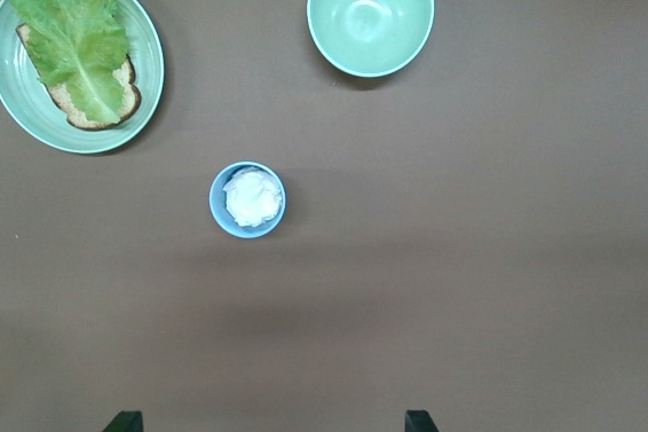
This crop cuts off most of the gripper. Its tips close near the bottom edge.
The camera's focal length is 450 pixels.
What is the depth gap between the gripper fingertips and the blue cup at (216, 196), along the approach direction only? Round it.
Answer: 13 inches
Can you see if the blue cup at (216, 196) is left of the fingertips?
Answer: yes
